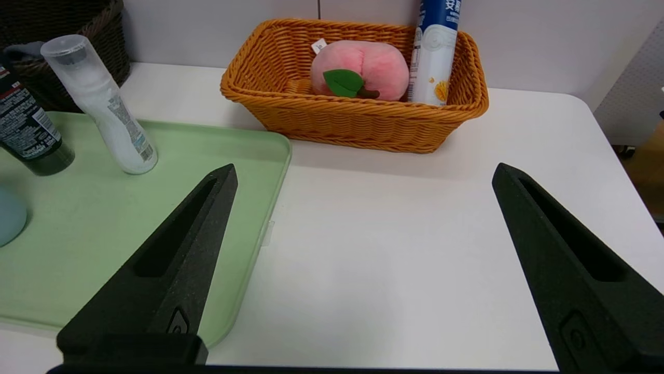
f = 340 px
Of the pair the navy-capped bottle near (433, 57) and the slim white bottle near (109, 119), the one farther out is the navy-capped bottle.
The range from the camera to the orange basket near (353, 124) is fifteen inches.
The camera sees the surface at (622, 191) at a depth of fifteen inches.
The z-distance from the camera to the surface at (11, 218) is thirteen inches.
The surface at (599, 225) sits fourteen inches from the camera.
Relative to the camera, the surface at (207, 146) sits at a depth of seventeen inches.
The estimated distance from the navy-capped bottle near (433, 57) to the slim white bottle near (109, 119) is fourteen inches.
